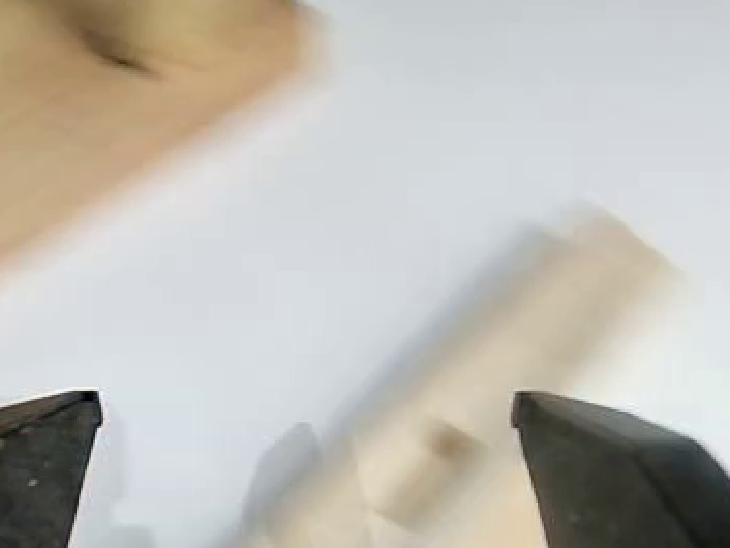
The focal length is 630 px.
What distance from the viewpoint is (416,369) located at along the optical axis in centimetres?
17.3

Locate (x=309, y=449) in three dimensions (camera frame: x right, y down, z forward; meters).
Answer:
(-0.014, 0.044, 0.151)

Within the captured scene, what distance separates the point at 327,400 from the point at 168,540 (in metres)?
0.052

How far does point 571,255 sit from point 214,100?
12.2 centimetres

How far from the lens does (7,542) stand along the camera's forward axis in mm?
68

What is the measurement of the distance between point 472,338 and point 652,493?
0.112 m

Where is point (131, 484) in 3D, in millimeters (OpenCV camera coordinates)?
(-54, 49, 138)

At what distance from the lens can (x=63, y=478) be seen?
0.085 meters

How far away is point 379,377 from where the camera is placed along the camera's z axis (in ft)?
0.556

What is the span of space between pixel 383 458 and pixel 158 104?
126 millimetres

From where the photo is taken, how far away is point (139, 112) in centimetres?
19.3

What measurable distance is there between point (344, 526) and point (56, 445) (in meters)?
0.073

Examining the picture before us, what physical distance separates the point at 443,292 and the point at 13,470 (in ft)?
0.451

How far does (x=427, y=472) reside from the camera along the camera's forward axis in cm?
14.6

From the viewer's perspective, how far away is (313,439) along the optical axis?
0.504 ft

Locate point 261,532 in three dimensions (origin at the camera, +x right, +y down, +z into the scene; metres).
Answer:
(-0.024, 0.059, 0.136)

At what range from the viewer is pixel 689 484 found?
0.065 m

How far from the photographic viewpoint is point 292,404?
15.9 cm
